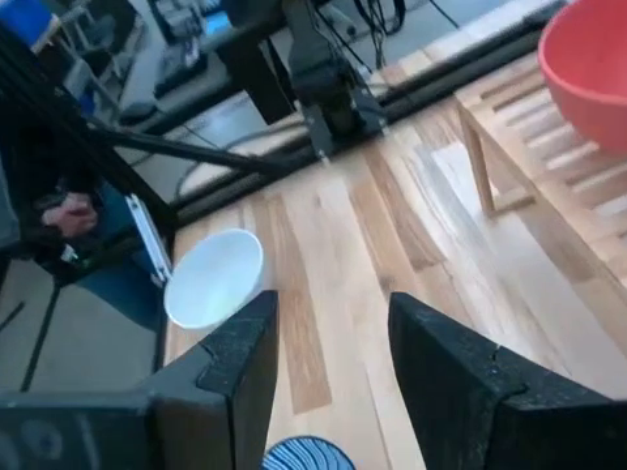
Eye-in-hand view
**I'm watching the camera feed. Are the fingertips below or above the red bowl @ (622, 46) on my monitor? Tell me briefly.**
In the image, the fingertips are below the red bowl @ (622, 46).

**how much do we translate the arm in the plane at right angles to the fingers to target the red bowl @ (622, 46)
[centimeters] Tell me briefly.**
Adjust 22 centimetres right and 8 centimetres up.

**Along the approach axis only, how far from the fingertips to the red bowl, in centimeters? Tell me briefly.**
Estimated 23 centimetres.

